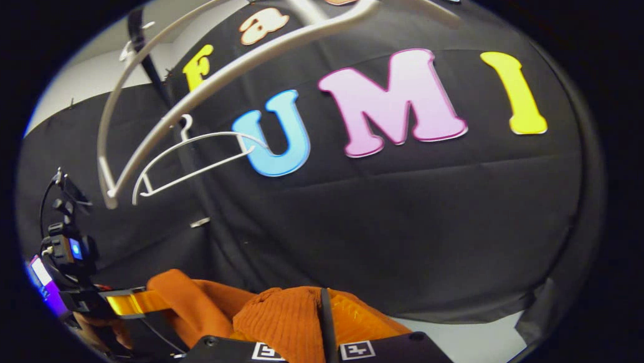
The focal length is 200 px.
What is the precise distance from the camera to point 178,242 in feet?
2.743

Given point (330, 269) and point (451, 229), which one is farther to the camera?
point (330, 269)

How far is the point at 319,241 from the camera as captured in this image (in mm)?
732

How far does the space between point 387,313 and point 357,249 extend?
0.500 meters

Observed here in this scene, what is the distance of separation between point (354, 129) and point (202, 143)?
2.388 ft

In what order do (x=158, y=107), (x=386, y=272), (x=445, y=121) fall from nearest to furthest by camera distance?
(x=445, y=121) → (x=386, y=272) → (x=158, y=107)

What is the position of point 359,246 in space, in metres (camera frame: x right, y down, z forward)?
(0.135, 0.261, 0.665)

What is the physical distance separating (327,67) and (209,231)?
3.252ft

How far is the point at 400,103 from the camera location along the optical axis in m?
0.447

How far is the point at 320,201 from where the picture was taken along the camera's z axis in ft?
2.192

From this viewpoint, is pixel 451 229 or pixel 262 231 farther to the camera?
pixel 262 231

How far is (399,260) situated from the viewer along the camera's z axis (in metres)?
0.611

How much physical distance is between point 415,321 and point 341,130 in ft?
3.541

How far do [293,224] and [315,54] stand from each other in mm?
694

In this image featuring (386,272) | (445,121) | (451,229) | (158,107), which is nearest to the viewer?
(445,121)

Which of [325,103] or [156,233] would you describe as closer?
[325,103]

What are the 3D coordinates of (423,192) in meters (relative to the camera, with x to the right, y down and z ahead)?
(0.284, 0.029, 0.505)

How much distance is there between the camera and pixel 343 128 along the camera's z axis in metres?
0.551

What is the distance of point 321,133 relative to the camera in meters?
0.586

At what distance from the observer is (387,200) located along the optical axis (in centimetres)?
56.3

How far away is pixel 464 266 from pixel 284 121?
0.837 meters

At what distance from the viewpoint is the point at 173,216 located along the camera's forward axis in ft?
2.691

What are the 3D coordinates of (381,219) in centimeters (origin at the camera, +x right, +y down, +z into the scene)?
(18.9, 13.3, 59.4)
